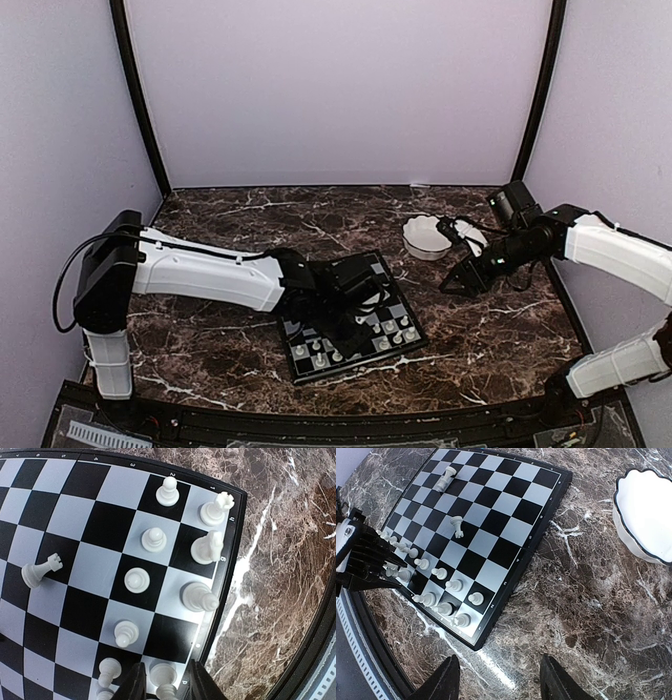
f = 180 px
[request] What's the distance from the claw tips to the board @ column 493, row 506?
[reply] The gap is 8.1 in.
